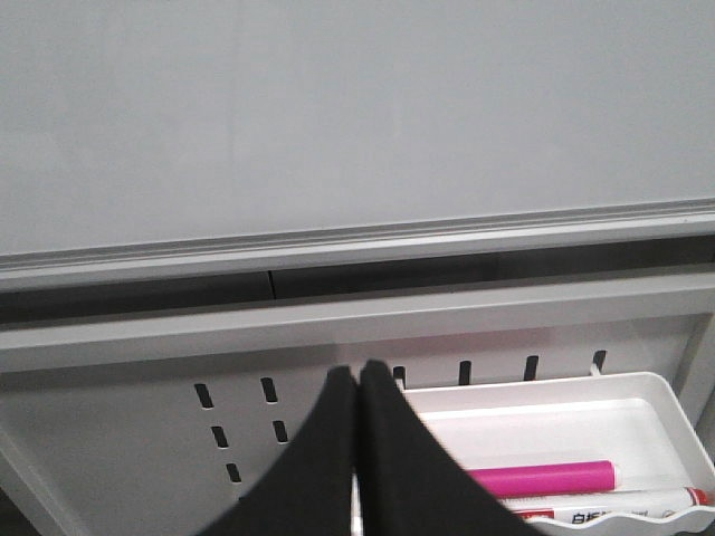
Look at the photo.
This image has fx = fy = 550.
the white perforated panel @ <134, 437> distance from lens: 34.9 cm.
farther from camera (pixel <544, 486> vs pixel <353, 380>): Pixel <544, 486>.
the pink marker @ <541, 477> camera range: 29.7 cm.
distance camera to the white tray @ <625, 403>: 33.3 cm.
